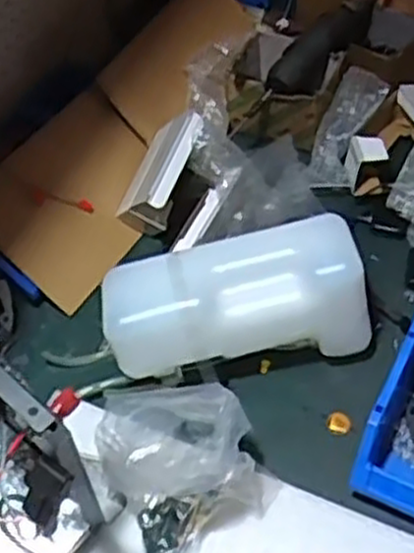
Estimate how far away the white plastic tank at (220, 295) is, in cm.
80.4
